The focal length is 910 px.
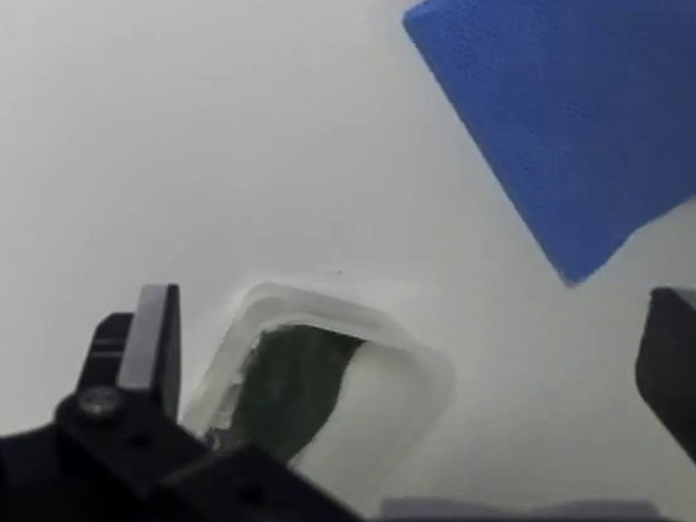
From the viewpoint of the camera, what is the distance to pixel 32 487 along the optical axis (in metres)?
0.111

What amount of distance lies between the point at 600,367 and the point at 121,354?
0.455 metres

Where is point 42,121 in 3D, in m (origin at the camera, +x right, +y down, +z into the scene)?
(-0.125, -0.057, 0.358)

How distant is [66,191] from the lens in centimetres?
37.9

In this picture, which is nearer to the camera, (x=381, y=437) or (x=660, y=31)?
(x=660, y=31)

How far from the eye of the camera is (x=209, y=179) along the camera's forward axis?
39.9cm

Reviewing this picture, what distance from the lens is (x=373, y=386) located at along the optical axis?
50.3 centimetres

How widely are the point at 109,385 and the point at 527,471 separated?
0.495 meters

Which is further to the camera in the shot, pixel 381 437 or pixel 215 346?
pixel 381 437

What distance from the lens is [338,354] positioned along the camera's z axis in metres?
0.478

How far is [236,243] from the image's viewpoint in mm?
422

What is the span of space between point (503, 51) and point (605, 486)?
34.0cm

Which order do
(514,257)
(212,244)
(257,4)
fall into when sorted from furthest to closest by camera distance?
(514,257), (212,244), (257,4)

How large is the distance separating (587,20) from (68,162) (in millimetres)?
230

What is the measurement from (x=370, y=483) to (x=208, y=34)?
298mm

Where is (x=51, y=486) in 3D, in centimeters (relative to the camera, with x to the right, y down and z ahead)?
(-3.7, 2.8, 11.2)

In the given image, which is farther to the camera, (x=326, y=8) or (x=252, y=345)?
(x=252, y=345)

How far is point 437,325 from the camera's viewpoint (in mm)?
492

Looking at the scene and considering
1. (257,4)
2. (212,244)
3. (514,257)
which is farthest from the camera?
(514,257)

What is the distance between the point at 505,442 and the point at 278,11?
1.027ft

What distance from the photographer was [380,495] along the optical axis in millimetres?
554

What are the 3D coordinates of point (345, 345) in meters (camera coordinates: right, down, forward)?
(-0.002, 0.044, 0.476)

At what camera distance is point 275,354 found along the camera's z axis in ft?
1.499
